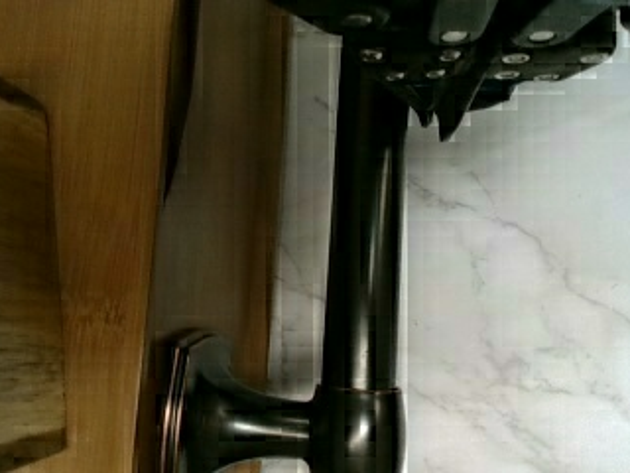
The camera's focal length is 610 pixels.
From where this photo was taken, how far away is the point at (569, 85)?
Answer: I'd say 243 mm.
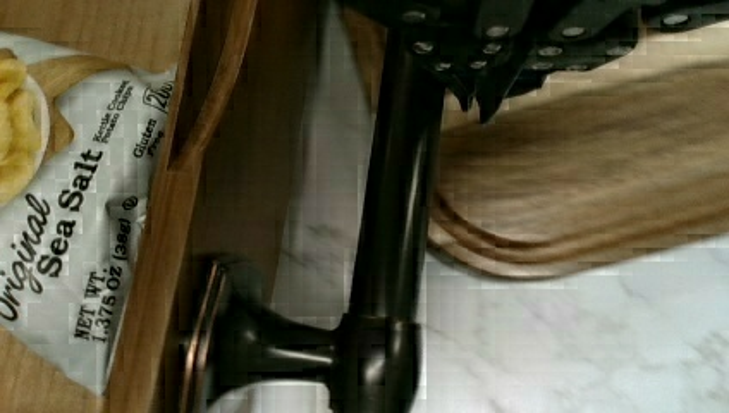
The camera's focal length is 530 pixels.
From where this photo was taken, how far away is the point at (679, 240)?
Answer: I'd say 225 mm.
